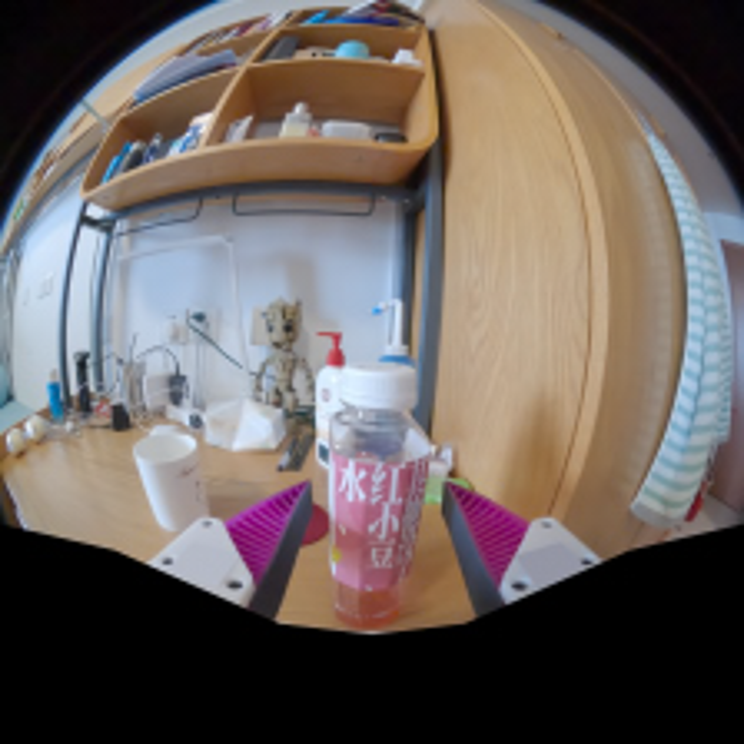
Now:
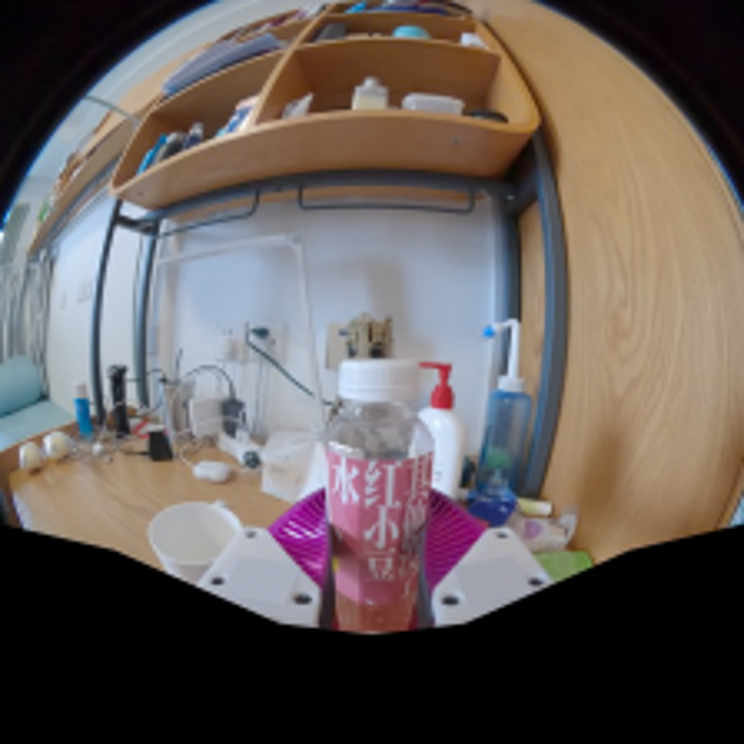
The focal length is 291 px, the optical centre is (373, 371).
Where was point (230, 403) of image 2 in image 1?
[175, 377]
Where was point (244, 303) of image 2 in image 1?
[184, 293]
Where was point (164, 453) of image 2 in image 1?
[124, 423]
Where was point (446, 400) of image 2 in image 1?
[338, 360]
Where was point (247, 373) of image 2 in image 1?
[187, 353]
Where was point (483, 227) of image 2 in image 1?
[385, 224]
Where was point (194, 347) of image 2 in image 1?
[145, 331]
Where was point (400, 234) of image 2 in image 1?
[314, 231]
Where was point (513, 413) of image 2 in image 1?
hidden
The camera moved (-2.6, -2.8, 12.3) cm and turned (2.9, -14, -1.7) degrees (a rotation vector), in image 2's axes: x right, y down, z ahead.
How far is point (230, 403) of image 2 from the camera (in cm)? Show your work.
Match in image 1: (175, 377)
Lens distortion: too large to triangulate
Depth ≈ 48.6 cm
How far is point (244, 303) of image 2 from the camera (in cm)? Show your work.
Match in image 1: (184, 293)
Lens distortion: too large to triangulate
Depth ≈ 56.0 cm
